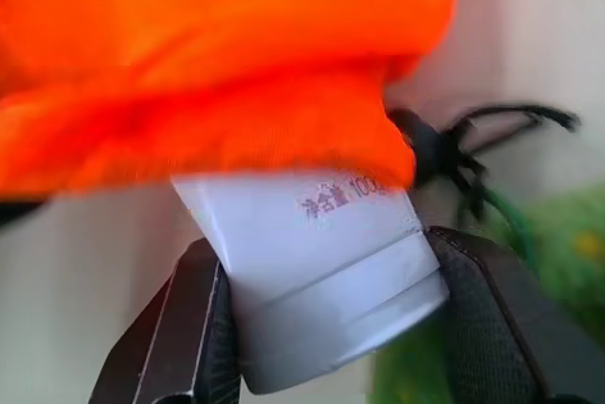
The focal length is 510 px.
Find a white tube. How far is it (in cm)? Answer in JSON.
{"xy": [321, 272], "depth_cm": 7.8}
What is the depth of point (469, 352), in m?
0.076
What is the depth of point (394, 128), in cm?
8.9
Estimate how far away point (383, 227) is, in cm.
8.2
